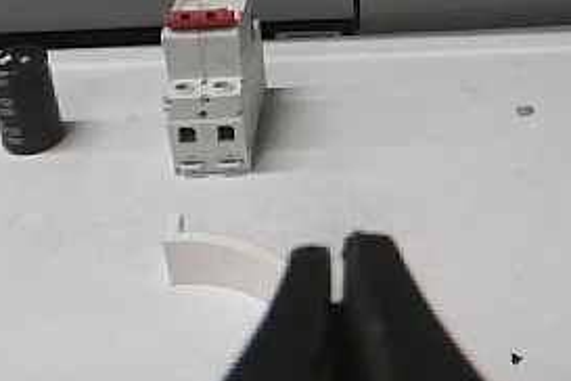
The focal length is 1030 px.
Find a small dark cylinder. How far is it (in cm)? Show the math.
Position in the image: (19, 82)
Edge pixels: (10, 46), (38, 151)
Apparent size = sqrt((38 - 10)**2 + (151 - 46)**2) = 109 px
True size ~ 5.2 cm
Distance from the camera = focal length * true size / apparent size = 1030 * 5.2 / 109 = 49.1 cm
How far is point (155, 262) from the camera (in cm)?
42.2
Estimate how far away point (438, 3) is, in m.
0.579
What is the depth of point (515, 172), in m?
0.461
